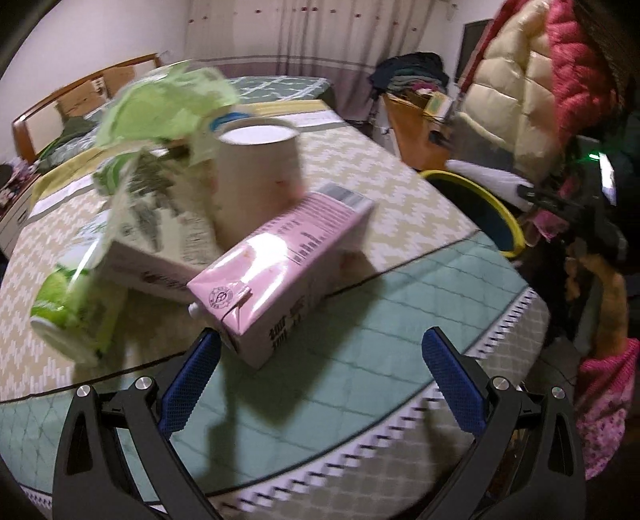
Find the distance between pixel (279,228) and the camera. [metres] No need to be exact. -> 0.13
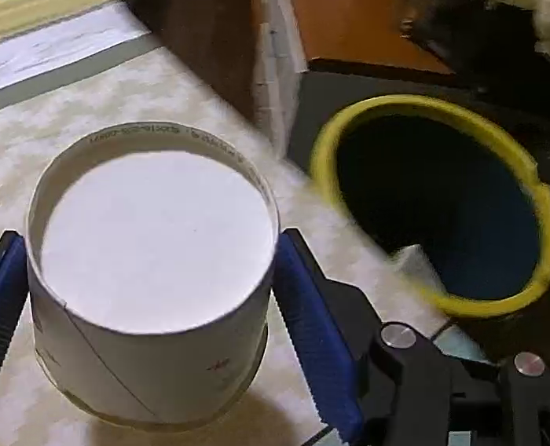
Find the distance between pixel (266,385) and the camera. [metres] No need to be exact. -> 0.21
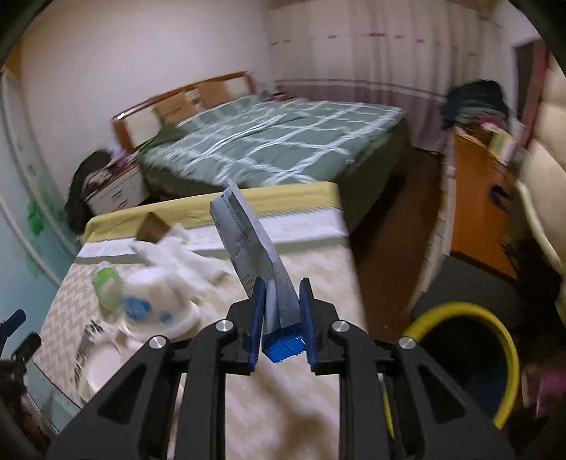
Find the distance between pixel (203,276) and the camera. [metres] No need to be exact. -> 0.28
